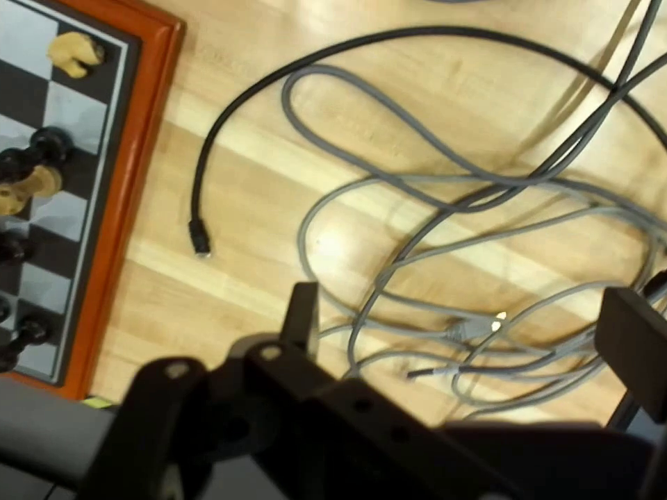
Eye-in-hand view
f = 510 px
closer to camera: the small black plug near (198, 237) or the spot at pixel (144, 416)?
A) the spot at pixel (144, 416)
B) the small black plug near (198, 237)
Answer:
A)
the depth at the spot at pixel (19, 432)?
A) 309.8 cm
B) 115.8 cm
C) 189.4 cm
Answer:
C)
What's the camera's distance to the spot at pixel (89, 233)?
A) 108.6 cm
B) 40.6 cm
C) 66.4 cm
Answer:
B)
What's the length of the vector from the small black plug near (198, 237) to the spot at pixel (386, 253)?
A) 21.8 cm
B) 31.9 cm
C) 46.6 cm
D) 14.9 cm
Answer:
D)
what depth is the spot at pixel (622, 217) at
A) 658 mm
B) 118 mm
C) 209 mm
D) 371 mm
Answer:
D)
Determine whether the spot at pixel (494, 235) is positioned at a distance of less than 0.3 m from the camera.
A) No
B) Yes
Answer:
A)
